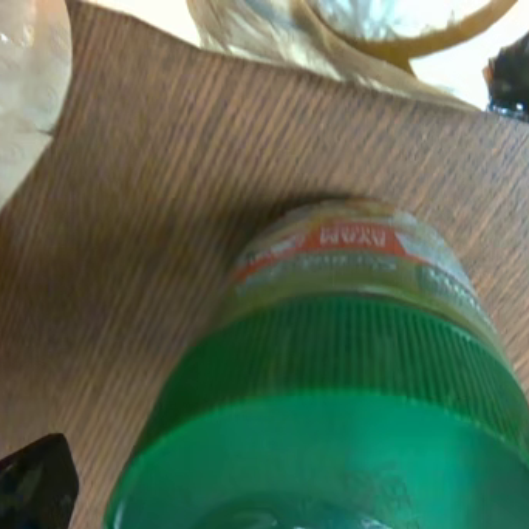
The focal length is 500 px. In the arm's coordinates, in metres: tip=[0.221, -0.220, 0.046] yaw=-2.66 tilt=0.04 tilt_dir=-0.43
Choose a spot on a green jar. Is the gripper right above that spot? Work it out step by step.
Green jar: at (339, 443)
Going straight down, the gripper lands at: (345, 320)
Error right in the image: about 0.001 m
Error up in the image: about 0.029 m, after correcting for the viewing angle (in raw pixels, the point is below the landing spot)
Image right, in the arm's axes = (cos(yaw), sin(yaw)) = (cos(-2.66), sin(-2.66)) = (-0.886, -0.463)
Image up, in the arm's axes = (-sin(yaw), cos(yaw)) = (0.463, -0.886)
Move = error right * image right + error up * image up = 0.001 * (-0.886, -0.463) + 0.029 * (0.463, -0.886) = (0.013, -0.026) m
Goal = tip + move = (0.221, -0.220) + (0.013, -0.026) = (0.234, -0.246) m
Distance to move = sqrt(0.013^2 + (-0.026)^2) = 0.029 m
Lined up (within 0.02 m)? 0.029 >= 0.02, so no
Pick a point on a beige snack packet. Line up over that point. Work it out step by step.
Beige snack packet: at (515, 59)
Going straight down, the gripper lands at: (345, 320)
Error right in the image: about 0.031 m
Error up in the image: about 0.071 m
Image right, in the arm's axes = (cos(yaw), sin(yaw)) = (cos(-2.66), sin(-2.66)) = (-0.886, -0.463)
Image up, in the arm's axes = (-sin(yaw), cos(yaw)) = (0.463, -0.886)
Move = error right * image right + error up * image up = 0.031 * (-0.886, -0.463) + 0.071 * (0.463, -0.886) = (0.005, -0.077) m
Goal = tip + move = (0.221, -0.220) + (0.005, -0.077) = (0.226, -0.297) m
Distance to move = sqrt(0.005^2 + (-0.077)^2) = 0.077 m
Lined up already (within 0.02 m)? 0.077 >= 0.02, so no
